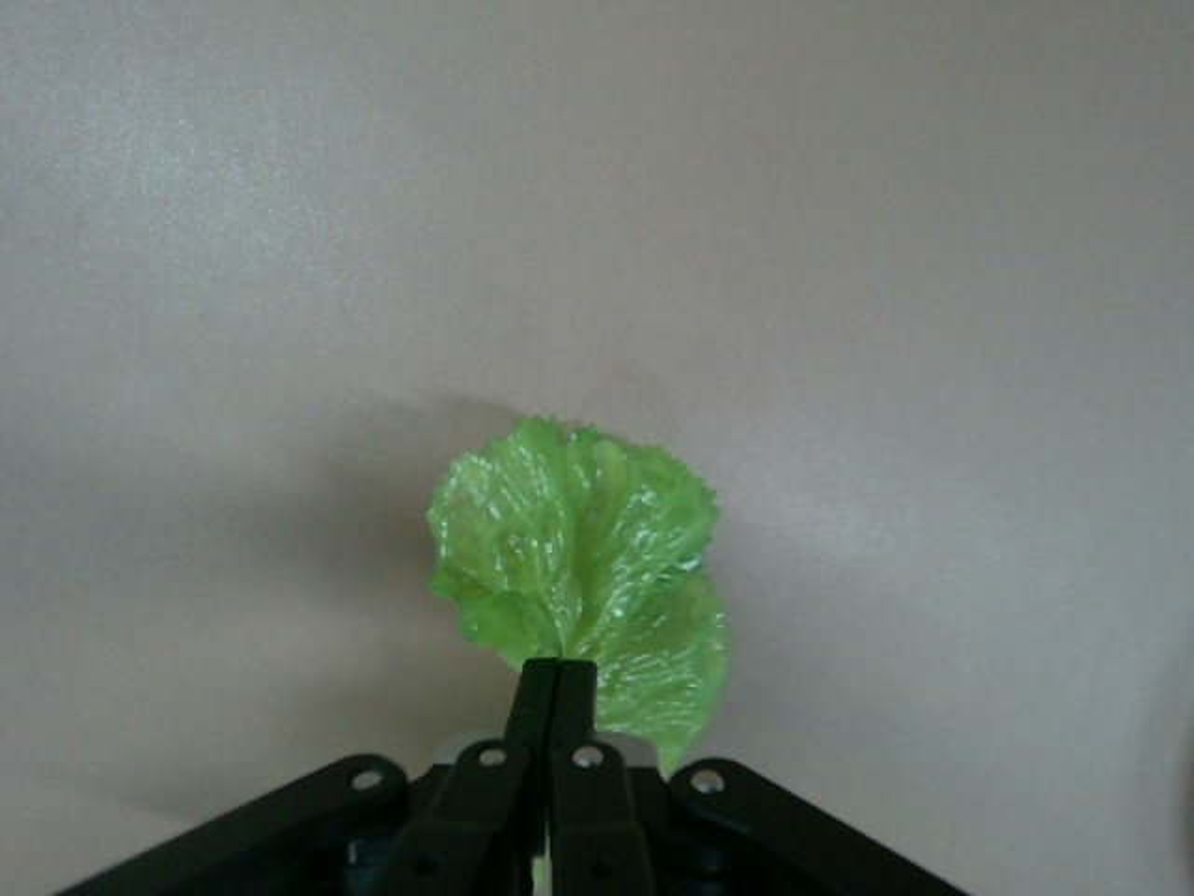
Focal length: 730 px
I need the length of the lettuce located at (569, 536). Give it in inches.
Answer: 3
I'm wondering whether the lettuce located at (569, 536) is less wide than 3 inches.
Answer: Yes
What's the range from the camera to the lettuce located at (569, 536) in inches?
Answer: 6
